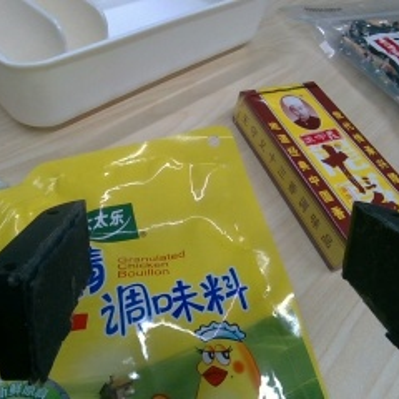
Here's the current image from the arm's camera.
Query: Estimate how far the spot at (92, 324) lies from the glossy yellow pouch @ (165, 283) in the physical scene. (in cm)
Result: 3.3 cm
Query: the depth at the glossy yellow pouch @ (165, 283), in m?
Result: 0.148 m
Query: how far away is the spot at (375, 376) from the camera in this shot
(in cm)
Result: 15.8 cm
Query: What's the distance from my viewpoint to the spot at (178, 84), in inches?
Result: 10.3 in
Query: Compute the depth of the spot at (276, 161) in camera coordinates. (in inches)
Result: 8.2 in
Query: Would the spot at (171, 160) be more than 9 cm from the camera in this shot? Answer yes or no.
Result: yes
